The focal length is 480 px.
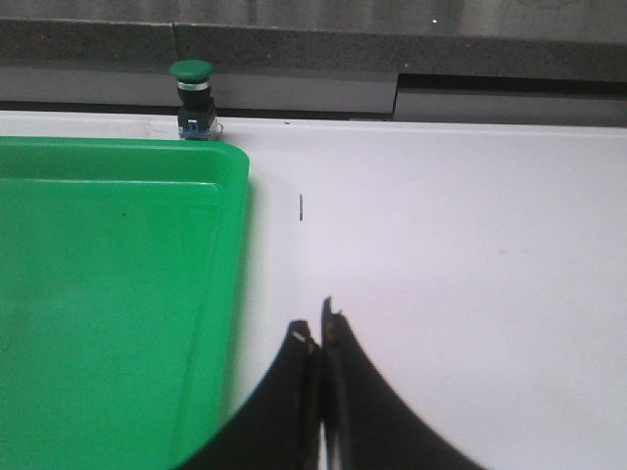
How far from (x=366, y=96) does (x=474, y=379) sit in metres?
0.34

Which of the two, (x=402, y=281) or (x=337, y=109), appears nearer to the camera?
(x=402, y=281)

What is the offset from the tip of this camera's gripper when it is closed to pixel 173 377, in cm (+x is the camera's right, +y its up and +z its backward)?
(-7.6, -5.1, -14.4)

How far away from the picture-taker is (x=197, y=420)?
0.22 metres

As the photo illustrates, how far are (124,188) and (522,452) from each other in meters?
0.33

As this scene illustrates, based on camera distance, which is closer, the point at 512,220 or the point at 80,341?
the point at 80,341

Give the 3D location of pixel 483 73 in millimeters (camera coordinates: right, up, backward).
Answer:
(176, 152, -494)

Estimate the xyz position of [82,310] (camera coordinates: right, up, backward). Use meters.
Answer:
(-0.137, -0.053, -0.293)

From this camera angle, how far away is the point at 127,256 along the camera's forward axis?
0.33m

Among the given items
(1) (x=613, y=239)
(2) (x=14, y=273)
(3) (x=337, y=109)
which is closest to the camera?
(2) (x=14, y=273)

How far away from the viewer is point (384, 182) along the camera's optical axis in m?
0.43

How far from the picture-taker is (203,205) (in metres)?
0.39

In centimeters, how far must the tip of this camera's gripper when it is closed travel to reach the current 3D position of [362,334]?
18.2

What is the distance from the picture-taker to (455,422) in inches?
9.82

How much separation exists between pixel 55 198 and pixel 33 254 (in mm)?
67

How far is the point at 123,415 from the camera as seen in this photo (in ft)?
0.80

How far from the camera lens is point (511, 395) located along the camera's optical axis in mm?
264

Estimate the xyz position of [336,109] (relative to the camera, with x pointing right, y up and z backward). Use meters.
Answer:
(0.029, 0.126, -0.533)

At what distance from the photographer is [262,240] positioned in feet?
1.18

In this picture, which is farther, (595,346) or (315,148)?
(315,148)

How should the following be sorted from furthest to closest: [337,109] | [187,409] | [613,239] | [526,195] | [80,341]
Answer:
[337,109]
[526,195]
[613,239]
[80,341]
[187,409]

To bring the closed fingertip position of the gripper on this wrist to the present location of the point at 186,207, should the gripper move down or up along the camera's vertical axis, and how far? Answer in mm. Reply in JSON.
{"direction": "up", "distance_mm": 45}

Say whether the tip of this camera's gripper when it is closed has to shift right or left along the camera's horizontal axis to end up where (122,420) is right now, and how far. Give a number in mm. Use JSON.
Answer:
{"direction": "left", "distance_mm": 96}

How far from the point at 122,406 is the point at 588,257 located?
0.33m

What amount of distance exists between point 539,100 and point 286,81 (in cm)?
27.5

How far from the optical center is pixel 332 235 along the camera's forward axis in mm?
367

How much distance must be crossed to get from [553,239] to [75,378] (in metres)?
0.34
